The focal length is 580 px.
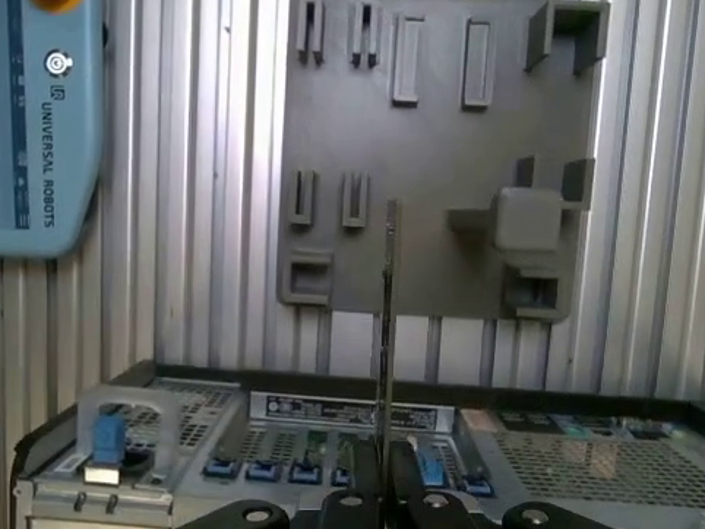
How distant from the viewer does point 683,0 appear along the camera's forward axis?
400mm

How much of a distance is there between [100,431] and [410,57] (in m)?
0.291

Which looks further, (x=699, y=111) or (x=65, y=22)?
(x=699, y=111)

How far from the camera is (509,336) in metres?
0.414

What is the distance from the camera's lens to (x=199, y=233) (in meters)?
0.404

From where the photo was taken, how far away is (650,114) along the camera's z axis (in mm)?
406

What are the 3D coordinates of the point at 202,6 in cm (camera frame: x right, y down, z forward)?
(-10.3, -17.7, 39.6)

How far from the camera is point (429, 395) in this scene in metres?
0.402

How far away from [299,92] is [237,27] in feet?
0.209

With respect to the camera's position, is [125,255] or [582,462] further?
[125,255]

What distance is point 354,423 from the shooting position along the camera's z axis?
15.71 inches

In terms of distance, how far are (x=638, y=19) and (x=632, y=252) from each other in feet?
0.522

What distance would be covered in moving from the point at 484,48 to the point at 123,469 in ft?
1.081

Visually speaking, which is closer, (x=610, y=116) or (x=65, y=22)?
(x=65, y=22)

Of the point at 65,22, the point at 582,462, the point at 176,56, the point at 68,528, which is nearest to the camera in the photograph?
the point at 68,528

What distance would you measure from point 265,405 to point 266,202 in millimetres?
142

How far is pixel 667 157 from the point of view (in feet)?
1.333

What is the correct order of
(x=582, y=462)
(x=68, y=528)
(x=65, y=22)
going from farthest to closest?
(x=65, y=22)
(x=582, y=462)
(x=68, y=528)

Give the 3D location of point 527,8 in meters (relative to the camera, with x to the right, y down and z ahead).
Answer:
(0.117, -0.171, 0.391)

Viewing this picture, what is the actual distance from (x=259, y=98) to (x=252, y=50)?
3.4 centimetres

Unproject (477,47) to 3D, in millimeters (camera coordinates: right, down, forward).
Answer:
(82, -143, 384)

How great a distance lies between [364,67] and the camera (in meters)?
0.392

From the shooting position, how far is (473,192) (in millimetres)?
399
